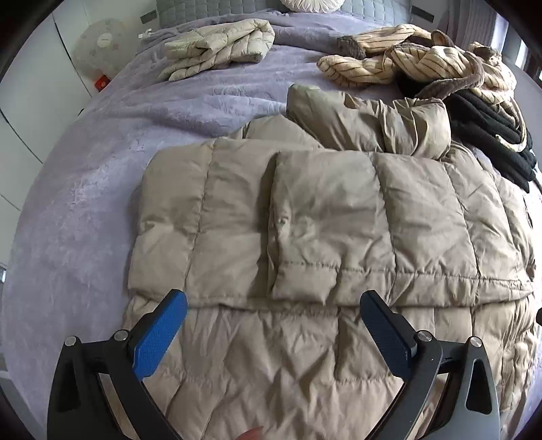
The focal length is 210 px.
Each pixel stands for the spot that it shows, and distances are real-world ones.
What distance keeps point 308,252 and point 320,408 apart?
12.0cm

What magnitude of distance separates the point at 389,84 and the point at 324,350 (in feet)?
1.591

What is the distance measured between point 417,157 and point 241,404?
30.0 centimetres

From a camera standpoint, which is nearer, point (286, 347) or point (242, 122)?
point (286, 347)

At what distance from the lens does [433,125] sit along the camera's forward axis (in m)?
0.174

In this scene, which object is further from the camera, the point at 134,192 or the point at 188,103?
the point at 188,103

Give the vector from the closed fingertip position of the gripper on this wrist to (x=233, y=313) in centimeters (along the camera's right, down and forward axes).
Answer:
(-3.0, 3.0, 2.3)

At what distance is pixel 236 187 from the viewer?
0.580 ft

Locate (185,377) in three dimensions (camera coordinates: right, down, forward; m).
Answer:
(-0.073, 0.123, 0.132)

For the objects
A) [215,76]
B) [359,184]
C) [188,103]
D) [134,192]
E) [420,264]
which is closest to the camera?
[420,264]

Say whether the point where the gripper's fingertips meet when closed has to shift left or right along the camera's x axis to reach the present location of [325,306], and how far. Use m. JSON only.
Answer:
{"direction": "right", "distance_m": 0.040}

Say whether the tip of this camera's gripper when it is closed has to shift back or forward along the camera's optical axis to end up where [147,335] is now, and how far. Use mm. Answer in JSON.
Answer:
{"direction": "back", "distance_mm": 67}

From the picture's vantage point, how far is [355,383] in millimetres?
116

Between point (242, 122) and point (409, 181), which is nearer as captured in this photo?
point (409, 181)

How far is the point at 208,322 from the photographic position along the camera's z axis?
0.152 meters

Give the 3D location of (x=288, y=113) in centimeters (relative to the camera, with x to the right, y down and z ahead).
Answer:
(2.0, -14.9, 23.5)

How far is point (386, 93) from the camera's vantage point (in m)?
0.304

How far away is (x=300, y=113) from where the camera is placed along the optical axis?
0.712ft

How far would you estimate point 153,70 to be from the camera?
1.683 feet

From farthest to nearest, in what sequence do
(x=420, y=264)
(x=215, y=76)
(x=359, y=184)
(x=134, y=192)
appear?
(x=215, y=76), (x=134, y=192), (x=359, y=184), (x=420, y=264)

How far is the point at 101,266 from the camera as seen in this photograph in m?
0.198

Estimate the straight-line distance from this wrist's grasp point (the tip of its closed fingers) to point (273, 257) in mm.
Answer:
30

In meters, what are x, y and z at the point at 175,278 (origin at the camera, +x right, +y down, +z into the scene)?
(-0.080, 0.039, 0.157)

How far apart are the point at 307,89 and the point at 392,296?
0.243 m

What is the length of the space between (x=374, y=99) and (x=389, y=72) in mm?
94

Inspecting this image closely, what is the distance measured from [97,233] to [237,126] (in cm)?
25.7

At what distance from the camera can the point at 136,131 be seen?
0.323 metres
